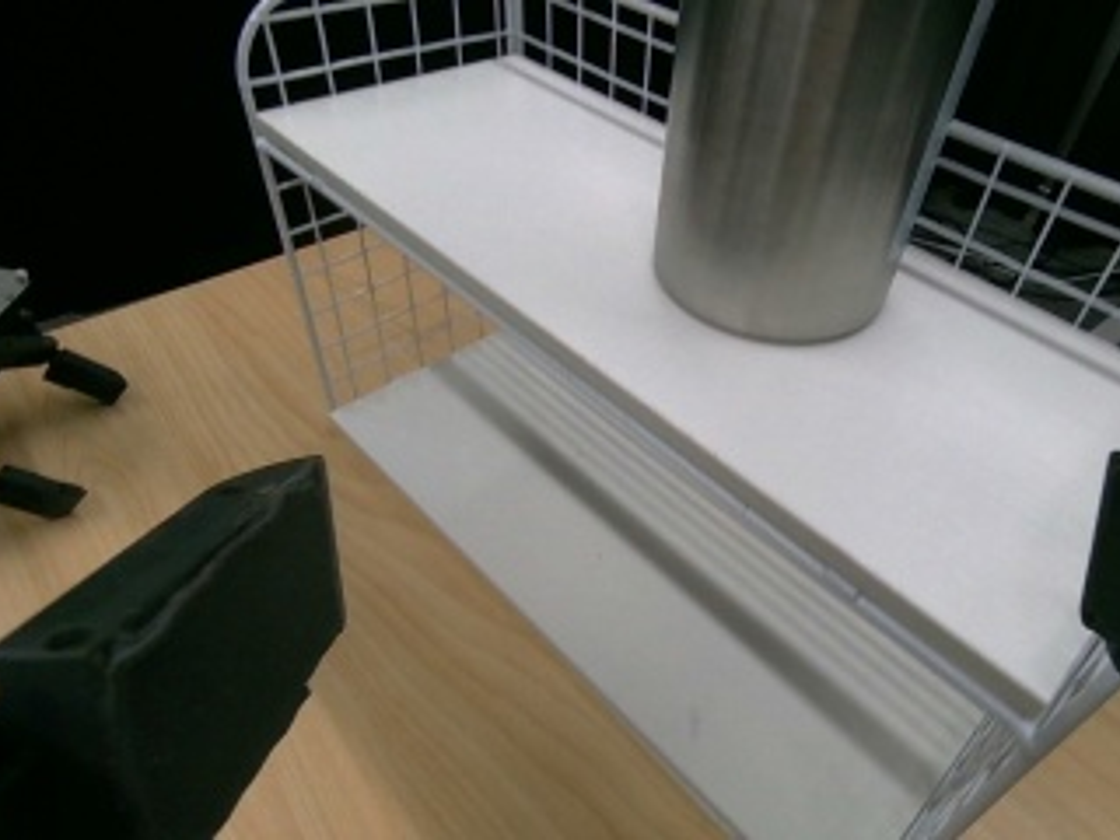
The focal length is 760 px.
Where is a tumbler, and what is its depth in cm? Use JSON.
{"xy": [803, 159], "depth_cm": 21.3}
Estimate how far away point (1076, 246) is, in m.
2.004
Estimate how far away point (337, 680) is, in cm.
37.0
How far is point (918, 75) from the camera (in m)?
0.202
